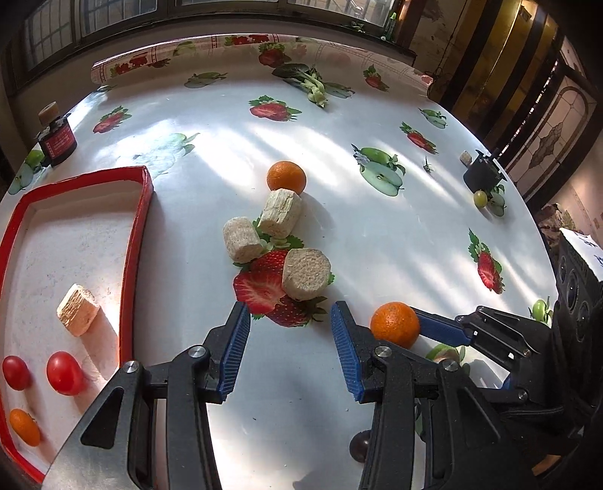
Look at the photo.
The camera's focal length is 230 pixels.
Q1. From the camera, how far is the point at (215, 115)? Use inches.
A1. The camera is 10.7 inches from the point at (215, 115).

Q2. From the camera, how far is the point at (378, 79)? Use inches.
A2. The camera is 18.1 inches from the point at (378, 79).

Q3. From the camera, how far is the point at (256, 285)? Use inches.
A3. The camera is 6.5 inches from the point at (256, 285).

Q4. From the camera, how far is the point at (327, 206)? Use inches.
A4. The camera is 8.4 inches from the point at (327, 206).

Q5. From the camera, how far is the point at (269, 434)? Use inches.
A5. The camera is 4.5 inches from the point at (269, 434).

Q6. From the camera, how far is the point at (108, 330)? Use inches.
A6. The camera is 4.8 inches from the point at (108, 330).

